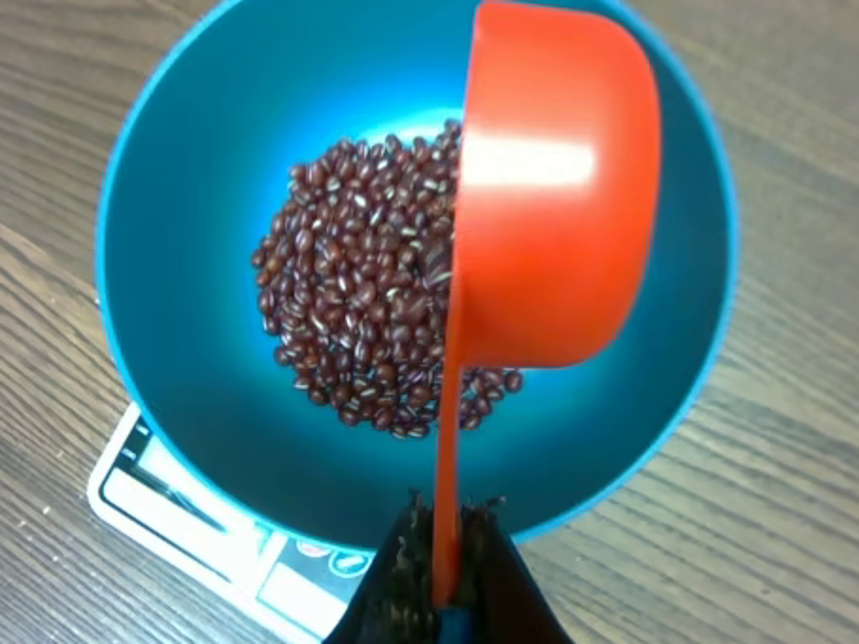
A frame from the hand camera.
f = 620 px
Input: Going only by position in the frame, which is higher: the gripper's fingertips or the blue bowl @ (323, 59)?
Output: the blue bowl @ (323, 59)
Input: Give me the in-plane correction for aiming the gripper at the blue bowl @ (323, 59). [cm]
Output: left by 4.6 cm / up by 6.4 cm
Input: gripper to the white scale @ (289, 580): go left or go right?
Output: left
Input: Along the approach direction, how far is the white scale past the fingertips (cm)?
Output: about 9.2 cm
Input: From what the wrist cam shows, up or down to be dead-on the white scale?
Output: down
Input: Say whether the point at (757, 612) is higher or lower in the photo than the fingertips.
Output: lower
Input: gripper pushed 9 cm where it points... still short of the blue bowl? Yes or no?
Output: yes
